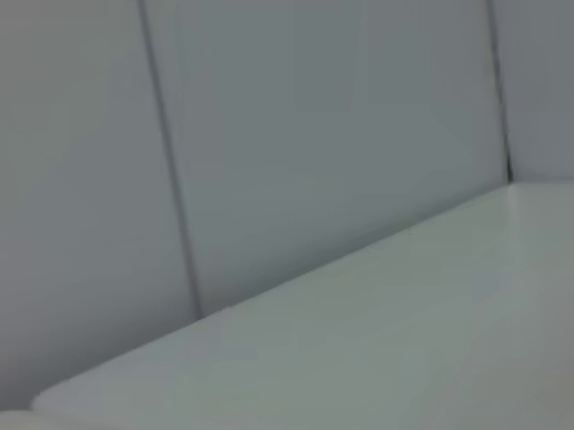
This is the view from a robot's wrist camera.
1. Depth of point (317, 286) from the viewer?
About 93.6 centimeters.
2. Depth check: which is nearer the camera, point (131, 410) or point (470, 283)?
Point (131, 410).
3. Compute the depth of point (16, 99) in camera coordinates.
About 82.4 centimeters.
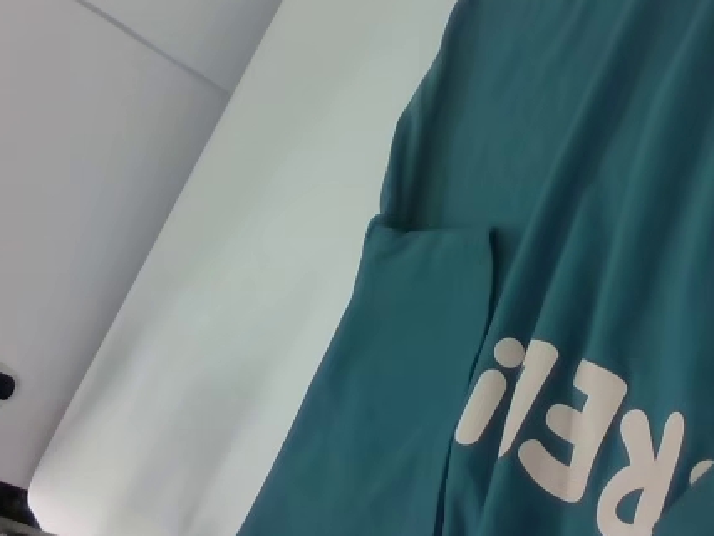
4. Depth of point (250, 0) from the viewer?
About 101.1 centimeters.
5. Depth check: which is nearer the camera, point (553, 208) or point (557, 474)?
Point (557, 474).
6. Compute the depth of point (210, 449) in camera coordinates.
About 66.7 centimeters.
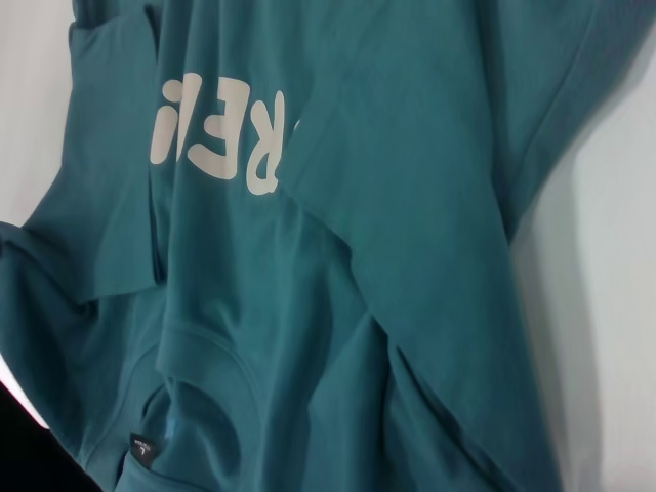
7. Depth of point (429, 155) from the viewer?
About 23.2 centimeters.
8. Depth check: which is nearer the camera, point (117, 51) or point (173, 341)?
Point (173, 341).
9. Compute the depth of point (638, 360) in camera coordinates.
About 19.2 centimeters.
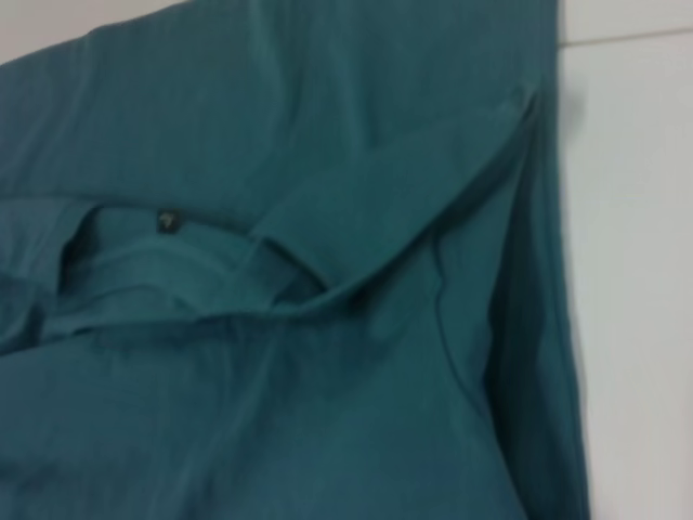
10. Depth of point (674, 313) from the viewer?
About 27.0 centimeters.
11. Depth check: which is nearer the camera, point (66, 180) or point (498, 143)?
Point (498, 143).
12. Compute the depth of point (292, 454) in camera coordinates.
About 30.7 centimeters.
